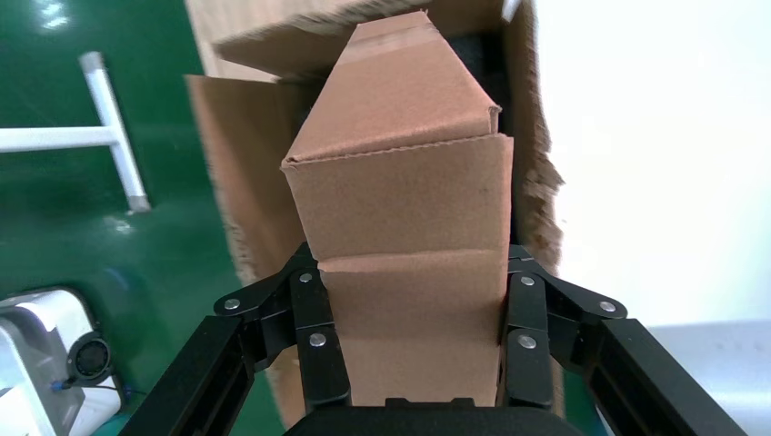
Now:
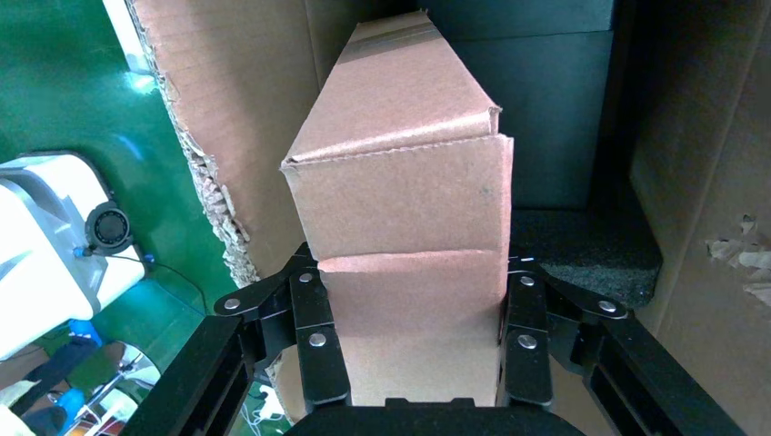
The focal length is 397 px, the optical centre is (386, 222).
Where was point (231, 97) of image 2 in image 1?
[247, 199]
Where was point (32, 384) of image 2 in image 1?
out of view
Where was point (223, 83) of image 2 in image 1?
[243, 191]
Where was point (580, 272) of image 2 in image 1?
hidden
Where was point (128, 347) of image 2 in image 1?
out of view
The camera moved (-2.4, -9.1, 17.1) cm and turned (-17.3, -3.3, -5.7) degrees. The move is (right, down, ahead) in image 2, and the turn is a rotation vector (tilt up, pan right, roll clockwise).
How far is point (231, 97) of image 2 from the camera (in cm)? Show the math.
Match in image 1: (247, 199)
Lens distortion: small
Corrected for the turn = (247, 199) rotated by (17.3, 3.3, 5.7) degrees = (273, 61)
Parallax in x = 273 - 231 = 42 px
Pixels from centre = 273 - 386 = -113 px
Depth = (focal length × move right - pixels from centre × move ahead) / parallax = (397 × (-2.4) - (-113) × 17.1) / 42 = (-952.8 - (-1932.3)) / 42 = 979.5 / 42 = 23.3 cm
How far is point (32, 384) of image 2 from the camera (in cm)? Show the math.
Match in image 1: out of view, so can't triangulate
Depth ≈ 202.0 cm
